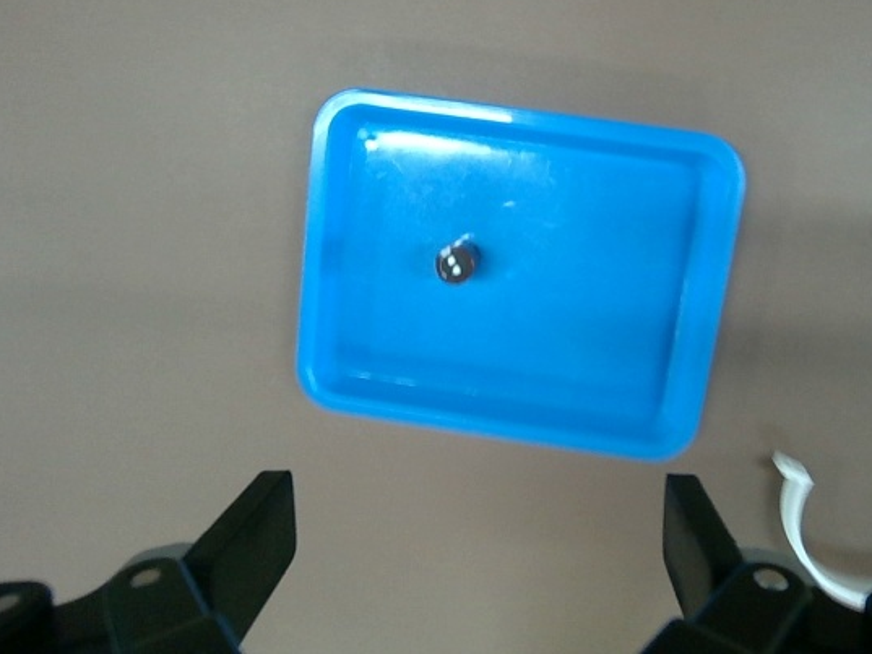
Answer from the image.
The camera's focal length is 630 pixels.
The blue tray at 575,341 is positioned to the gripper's right.
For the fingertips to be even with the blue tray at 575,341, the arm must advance 14 inches.
